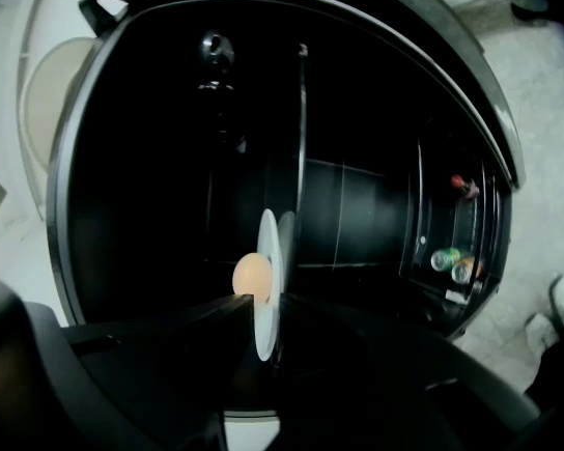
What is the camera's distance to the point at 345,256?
1.426 feet

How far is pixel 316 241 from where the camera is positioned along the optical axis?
1.368ft

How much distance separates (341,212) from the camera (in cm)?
41.7

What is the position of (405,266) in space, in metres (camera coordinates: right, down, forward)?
(0.398, 0.134, 0.432)

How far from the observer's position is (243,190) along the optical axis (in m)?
0.347

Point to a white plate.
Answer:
[269,249]

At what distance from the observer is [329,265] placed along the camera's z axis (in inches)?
16.85

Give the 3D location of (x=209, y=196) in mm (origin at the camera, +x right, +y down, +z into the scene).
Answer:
(-167, -67, 337)

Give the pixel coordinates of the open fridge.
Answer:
(80, 161)

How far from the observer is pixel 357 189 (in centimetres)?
41.7

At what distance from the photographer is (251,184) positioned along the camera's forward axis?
34.6 cm

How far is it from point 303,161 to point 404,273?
528mm

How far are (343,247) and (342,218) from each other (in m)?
0.082

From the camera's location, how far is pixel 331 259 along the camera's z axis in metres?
0.428

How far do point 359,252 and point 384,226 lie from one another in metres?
0.114

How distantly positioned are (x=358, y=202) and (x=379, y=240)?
14.1cm
